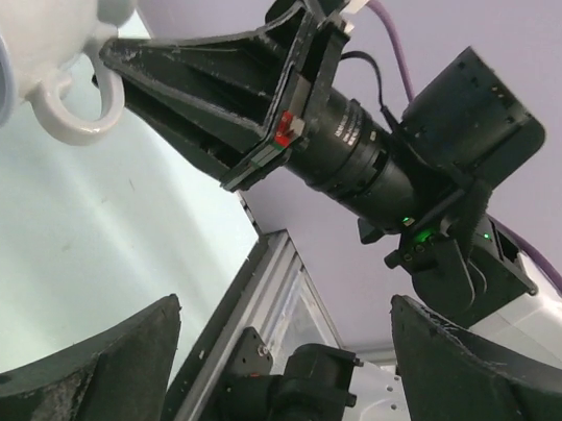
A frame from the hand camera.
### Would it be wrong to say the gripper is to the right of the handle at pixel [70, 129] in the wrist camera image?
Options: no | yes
no

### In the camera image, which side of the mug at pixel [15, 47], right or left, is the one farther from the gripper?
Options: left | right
left

